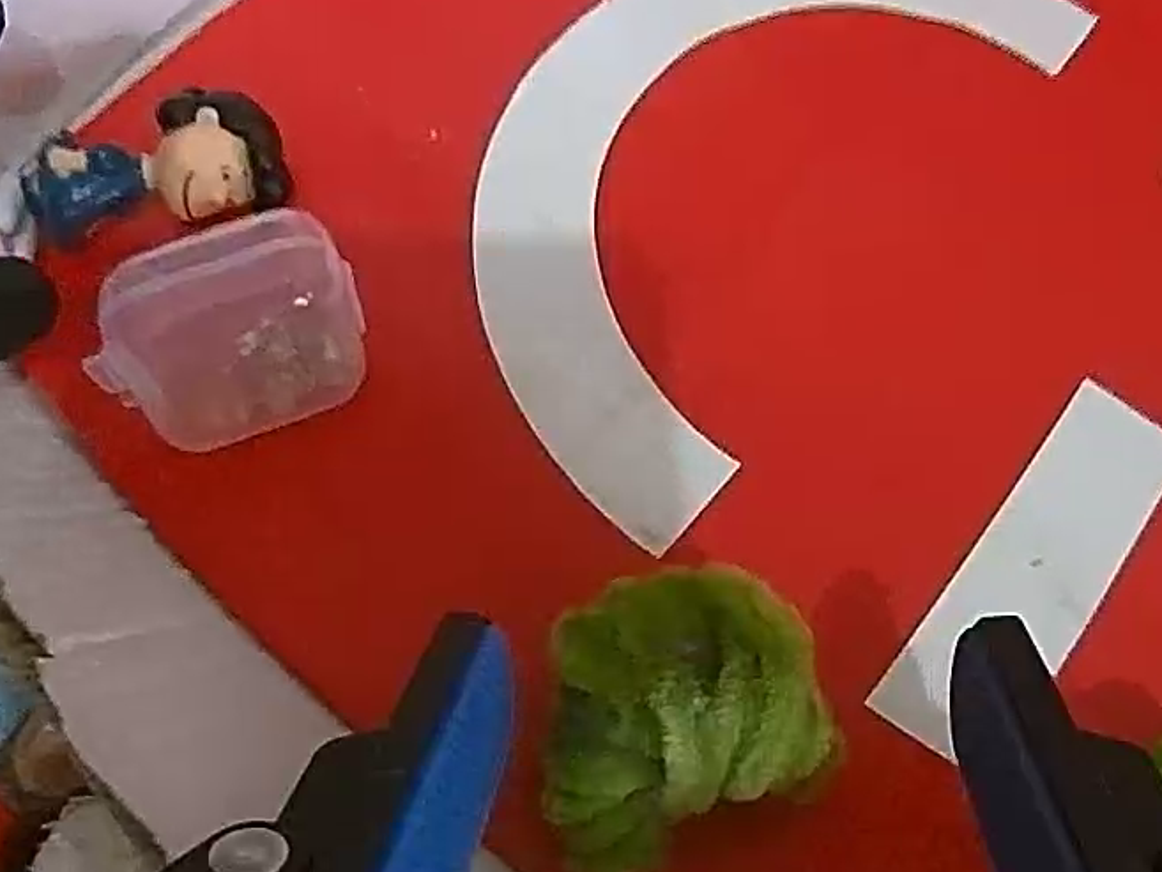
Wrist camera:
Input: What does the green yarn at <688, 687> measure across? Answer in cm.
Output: 4.1
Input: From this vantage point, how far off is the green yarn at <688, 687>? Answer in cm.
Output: 13.9
